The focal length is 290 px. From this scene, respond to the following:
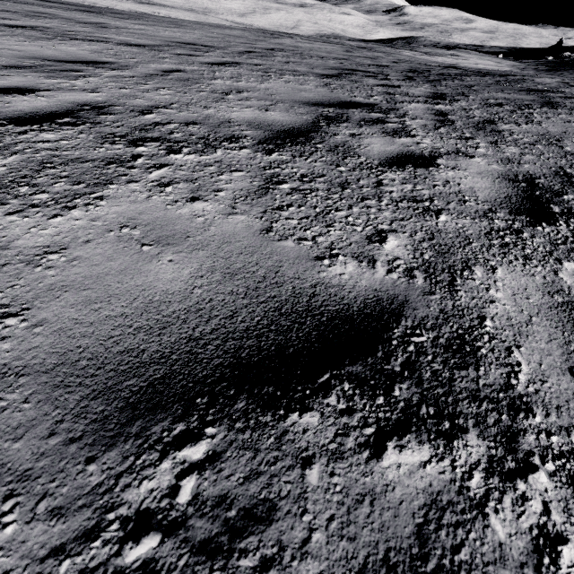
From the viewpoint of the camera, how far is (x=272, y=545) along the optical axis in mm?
682

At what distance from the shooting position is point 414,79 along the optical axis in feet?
22.5

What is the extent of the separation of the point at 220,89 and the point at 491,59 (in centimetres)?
3650

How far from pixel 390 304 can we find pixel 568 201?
2.22 meters

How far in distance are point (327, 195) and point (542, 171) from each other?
2370 millimetres

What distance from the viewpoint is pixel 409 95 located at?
4996mm

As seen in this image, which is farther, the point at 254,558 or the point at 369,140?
the point at 369,140

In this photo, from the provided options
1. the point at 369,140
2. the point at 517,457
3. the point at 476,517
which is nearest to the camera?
the point at 476,517

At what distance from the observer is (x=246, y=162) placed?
7.39ft

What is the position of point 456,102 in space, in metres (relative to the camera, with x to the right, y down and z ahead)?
(2.90, -3.16, 4.92)

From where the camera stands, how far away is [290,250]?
150 centimetres

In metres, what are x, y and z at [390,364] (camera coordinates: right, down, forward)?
(0.39, 0.29, 1.07)

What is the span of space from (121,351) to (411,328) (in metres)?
1.12

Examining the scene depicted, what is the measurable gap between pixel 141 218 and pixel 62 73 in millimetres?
3779

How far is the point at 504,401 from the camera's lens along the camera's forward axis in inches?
39.8

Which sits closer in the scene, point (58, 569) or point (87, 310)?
point (58, 569)

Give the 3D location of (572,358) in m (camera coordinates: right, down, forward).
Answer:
(1.18, 0.29, 1.18)

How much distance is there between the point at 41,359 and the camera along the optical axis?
0.95m

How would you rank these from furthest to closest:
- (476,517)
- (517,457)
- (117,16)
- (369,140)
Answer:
(117,16)
(369,140)
(517,457)
(476,517)

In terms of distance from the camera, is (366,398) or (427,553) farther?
(366,398)

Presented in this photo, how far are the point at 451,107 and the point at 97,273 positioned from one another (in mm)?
5591

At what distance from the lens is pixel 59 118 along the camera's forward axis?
2.53 metres

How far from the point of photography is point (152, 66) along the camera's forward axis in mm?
4586
